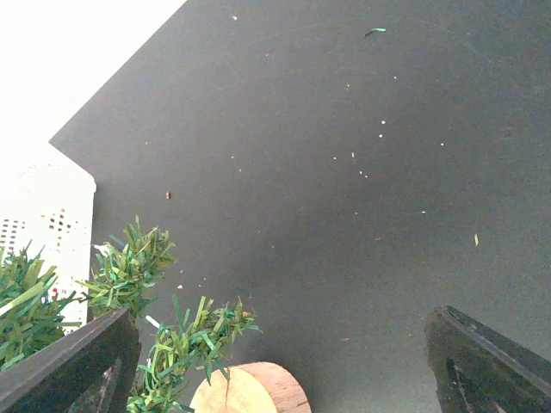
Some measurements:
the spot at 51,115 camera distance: 68.9 cm.
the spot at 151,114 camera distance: 53.7 cm.
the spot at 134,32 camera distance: 60.0 cm.
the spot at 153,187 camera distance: 47.9 cm.
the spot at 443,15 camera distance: 31.1 cm.
